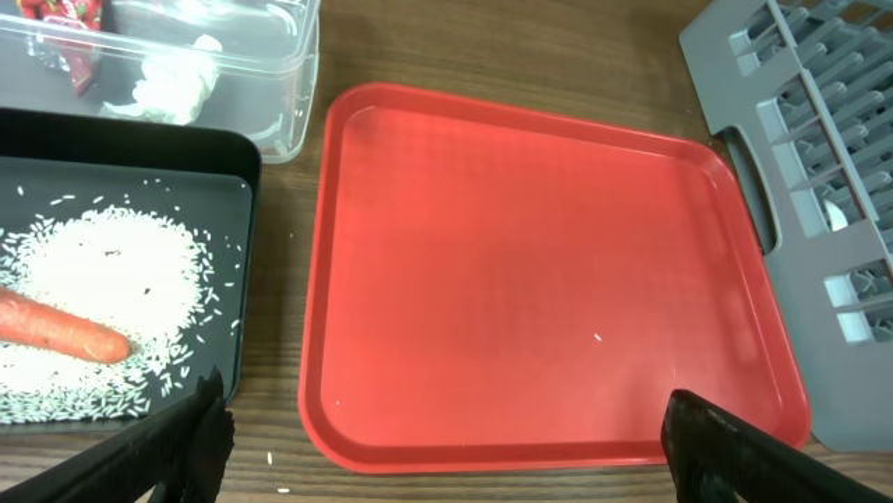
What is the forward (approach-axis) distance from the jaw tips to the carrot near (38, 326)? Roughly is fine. 13cm.
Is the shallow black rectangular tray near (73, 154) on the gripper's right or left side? Left.
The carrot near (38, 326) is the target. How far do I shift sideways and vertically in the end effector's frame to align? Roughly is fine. Left: 22cm / down: 7cm.
